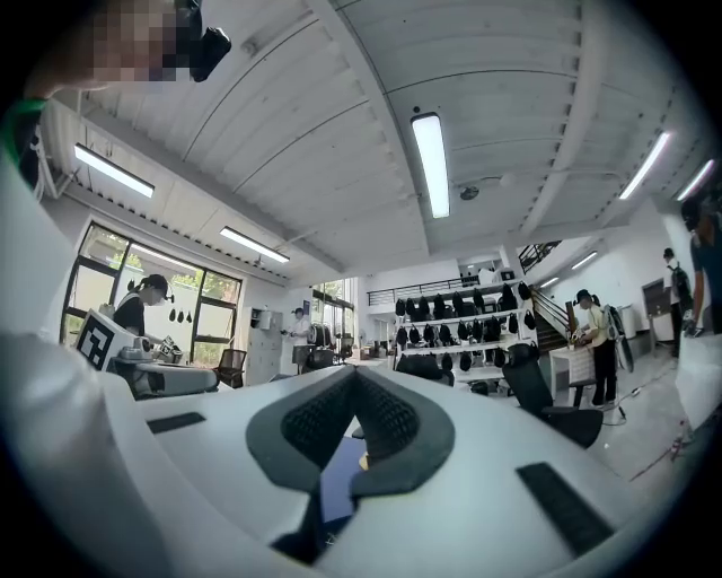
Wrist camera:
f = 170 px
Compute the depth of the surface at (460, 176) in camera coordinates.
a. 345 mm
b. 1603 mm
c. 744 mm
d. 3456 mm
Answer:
b.
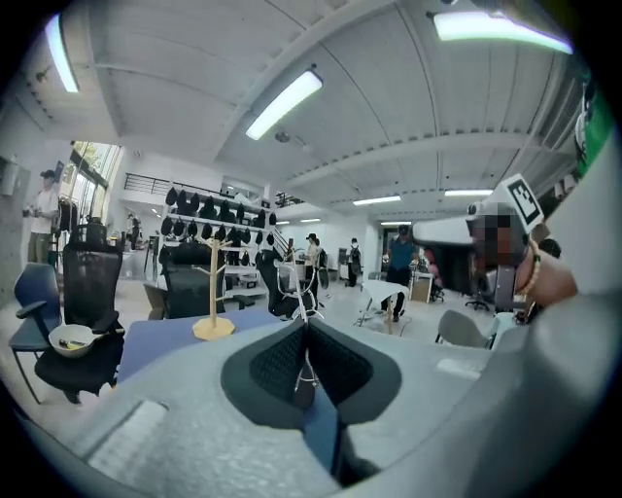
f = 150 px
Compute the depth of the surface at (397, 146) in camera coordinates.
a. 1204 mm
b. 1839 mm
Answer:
b.
